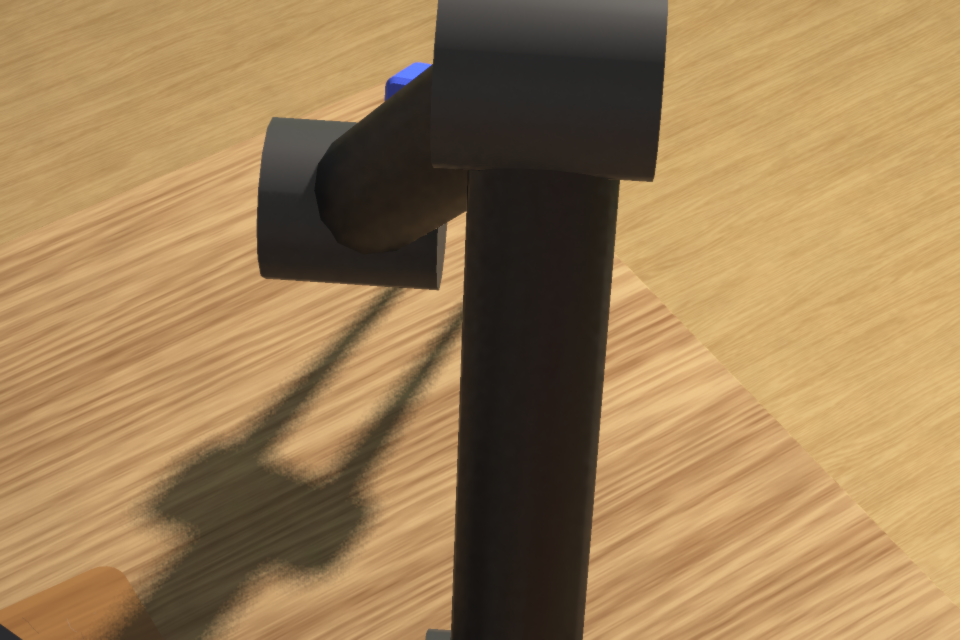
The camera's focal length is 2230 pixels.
Less than 3 metres between the lens and the spot at (122, 553)? Format: JSON
Answer: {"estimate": true}
Distance of the spot at (834, 180) from the lens in metres? A rough figure will do. Format: JSON
Answer: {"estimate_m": 2.7}
What's the spatial distance between the spot at (773, 146) and the spot at (834, 180) in metres? A rough figure will do. Format: JSON
Answer: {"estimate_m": 0.1}
From the camera, how far is the spot at (773, 146) in metres? A rough figure will do. Format: JSON
Answer: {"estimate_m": 2.7}
